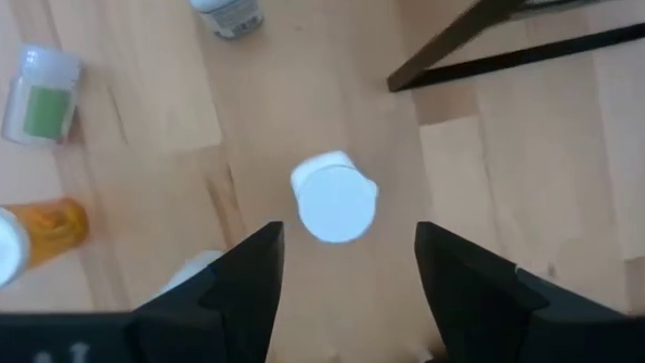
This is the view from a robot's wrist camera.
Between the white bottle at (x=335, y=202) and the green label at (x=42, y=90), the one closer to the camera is the white bottle.
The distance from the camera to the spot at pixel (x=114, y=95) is 246 millimetres.
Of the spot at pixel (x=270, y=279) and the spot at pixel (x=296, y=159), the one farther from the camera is the spot at pixel (x=296, y=159).
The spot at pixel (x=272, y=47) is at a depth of 248 millimetres.
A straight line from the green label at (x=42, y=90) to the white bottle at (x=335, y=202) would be 195 millimetres long.
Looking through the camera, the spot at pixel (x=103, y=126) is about 247 millimetres away.
